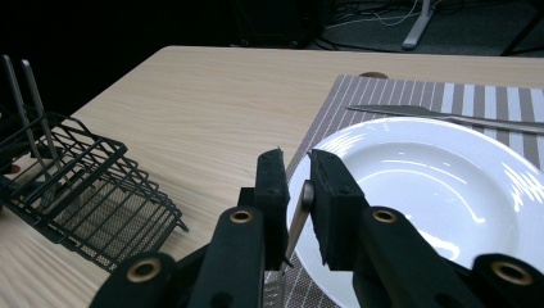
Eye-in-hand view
Query: Between the spot at <349, 137> and the spot at <316, 243>, which is further from where the shot was taken?
Result: the spot at <349, 137>
Query: what is distance between the spot at <349, 137> and the spot at <377, 243>
Measure in cm.
Result: 25.4 centimetres
Query: I'm wondering how far the spot at <461, 28> is from the spot at <316, 243>. Measure in cm.
Result: 190.3 centimetres
Query: Now find how far the spot at <244, 162> is from the spot at <77, 277>. Measure in cm.
Result: 22.4 centimetres
Query: So how far away from us is the spot at <77, 277> in this picture in cm?
Result: 30.0 centimetres
Query: Looking at this photo, what's the depth of the spot at <461, 28> in cm?
Result: 159.9 centimetres
